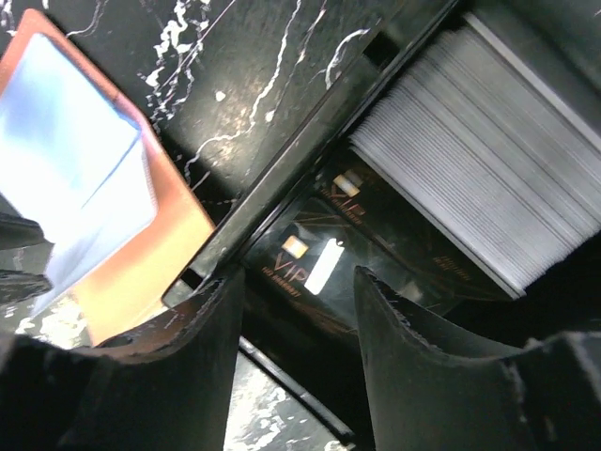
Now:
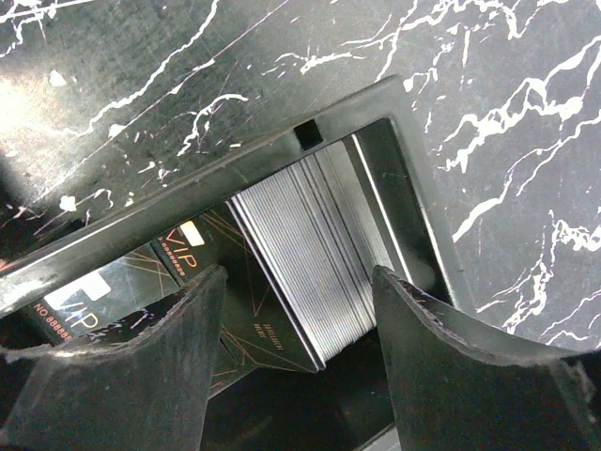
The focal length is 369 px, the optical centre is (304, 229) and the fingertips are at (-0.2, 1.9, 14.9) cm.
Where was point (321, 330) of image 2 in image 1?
[505, 255]
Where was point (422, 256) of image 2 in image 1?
out of view
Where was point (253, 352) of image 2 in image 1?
[446, 284]
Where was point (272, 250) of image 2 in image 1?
[417, 181]
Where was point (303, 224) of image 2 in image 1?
[443, 142]
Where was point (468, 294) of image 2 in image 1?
out of view
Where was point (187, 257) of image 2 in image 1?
[355, 207]
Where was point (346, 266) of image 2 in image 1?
[516, 175]
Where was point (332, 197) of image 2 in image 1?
[470, 100]
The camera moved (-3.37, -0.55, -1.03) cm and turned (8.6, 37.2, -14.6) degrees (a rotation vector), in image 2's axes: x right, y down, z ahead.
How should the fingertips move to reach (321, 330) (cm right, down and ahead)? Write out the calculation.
In image 1: (505, 255)
Lens distortion: small
Without the rotation = (505, 255) rotated by (-8.6, -37.2, 14.6) degrees = (233, 324)
Shift in x = 233 − 321 = -88 px
Pixels from centre = 233 − 304 = -71 px
Depth = (focal length × move right − pixels from centre × move ahead) ÷ shift = (369 × (-3.37) − (-71) × (-1.03)) ÷ (-88) = (-1243.53 − 73.13) ÷ (-88) = -1316.66 ÷ (-88) = 15.0 cm
Right of the camera = (x − centre x) × depth ÷ focal length = (321 − 304) × 15.0 ÷ 369 = 0.7 cm
Down from the camera = (y − centre y) × depth ÷ focal length = (330 − 229) × 15.0 ÷ 369 = 4.1 cm
From the fingertips = (right, down, depth) − fingertips = (0.7, 4.1, 15.0) − (-0.2, 1.9, 14.9) = (0.9, 2.2, 0.1) cm
Between the fingers? maybe
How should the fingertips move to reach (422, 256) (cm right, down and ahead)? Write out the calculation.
In image 1: out of view, so can't triangulate
Depth by eye ≈ 13.4 cm
Right of the camera = (x − centre x) × depth ÷ focal length = (422 − 304) × 13.4 ÷ 369 = 4.3 cm
Down from the camera = (y − centre y) × depth ÷ focal length = (256 − 229) × 13.4 ÷ 369 = 1.0 cm
From the fingertips = (right, down, depth) − fingertips = (4.3, 1.0, 13.4) − (-0.2, 1.9, 14.9) = (4.5, -0.9, -1.5) cm
Between the fingers? maybe
